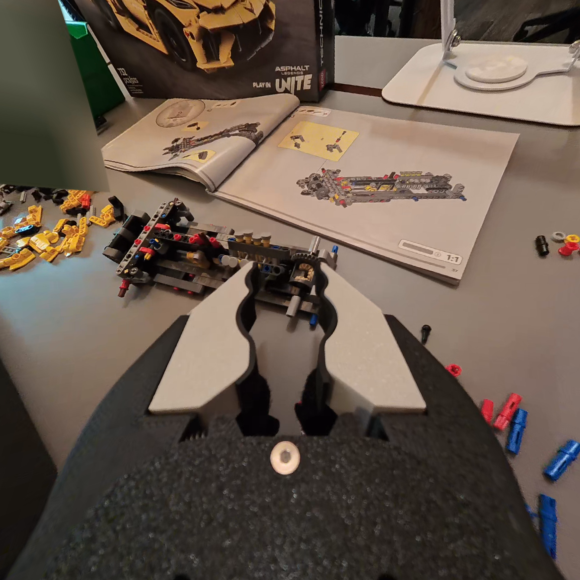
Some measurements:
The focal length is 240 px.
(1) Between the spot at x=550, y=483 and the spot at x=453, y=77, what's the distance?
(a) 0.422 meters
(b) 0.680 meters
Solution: a
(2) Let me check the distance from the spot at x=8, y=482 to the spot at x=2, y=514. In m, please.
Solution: 0.016 meters.
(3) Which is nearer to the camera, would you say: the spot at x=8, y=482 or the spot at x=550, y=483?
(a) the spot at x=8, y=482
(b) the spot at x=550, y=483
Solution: b
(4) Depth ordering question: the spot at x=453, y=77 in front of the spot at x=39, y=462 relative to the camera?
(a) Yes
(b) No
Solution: b
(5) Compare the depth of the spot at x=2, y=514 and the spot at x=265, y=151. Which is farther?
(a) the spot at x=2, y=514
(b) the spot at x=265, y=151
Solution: b
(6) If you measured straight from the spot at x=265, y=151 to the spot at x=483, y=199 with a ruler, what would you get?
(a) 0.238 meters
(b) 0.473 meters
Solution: a
